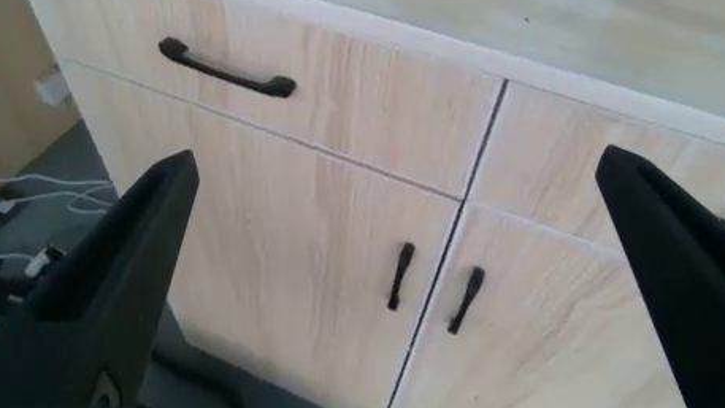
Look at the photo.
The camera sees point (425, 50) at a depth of 353 millimeters.
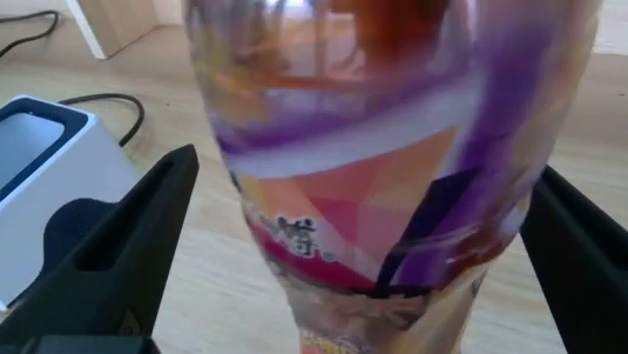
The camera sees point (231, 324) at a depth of 197 millimeters.
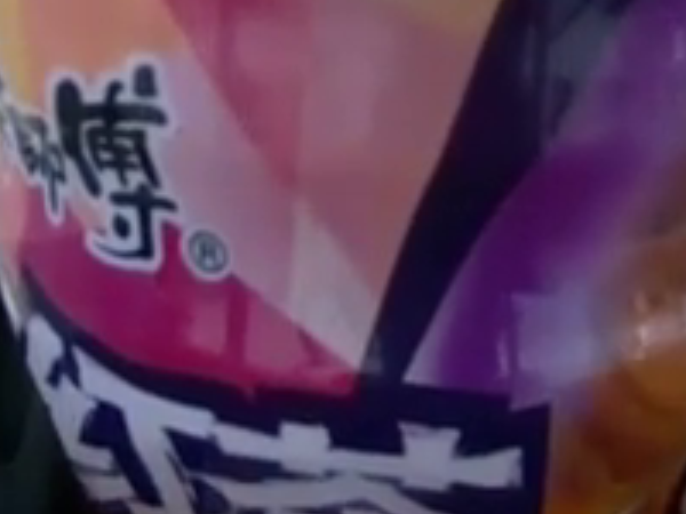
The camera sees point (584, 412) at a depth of 71 millimeters.
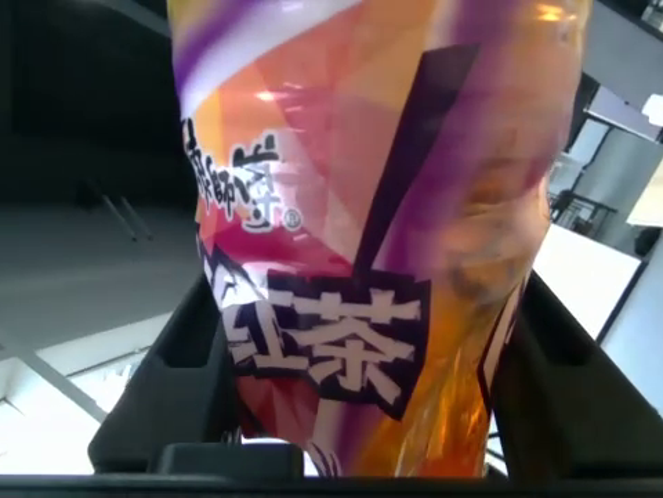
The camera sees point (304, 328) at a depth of 70 millimeters.
